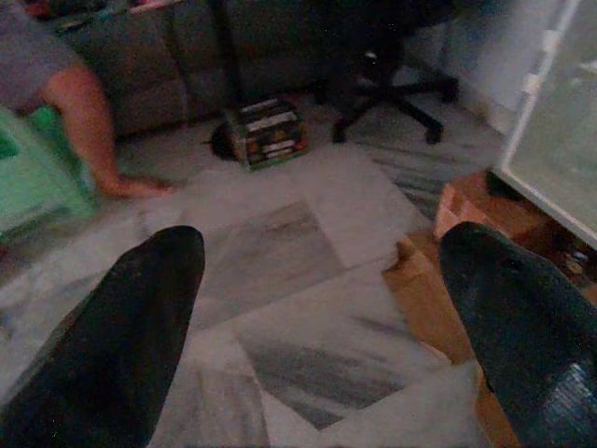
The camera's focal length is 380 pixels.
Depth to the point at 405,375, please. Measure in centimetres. about 79.8 cm
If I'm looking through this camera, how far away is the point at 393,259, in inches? about 39.2 in
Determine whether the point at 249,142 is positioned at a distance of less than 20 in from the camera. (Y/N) N
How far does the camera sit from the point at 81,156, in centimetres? about 114.5 cm
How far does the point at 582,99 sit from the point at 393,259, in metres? about 0.524 m
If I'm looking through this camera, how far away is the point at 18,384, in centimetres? about 5.8 cm
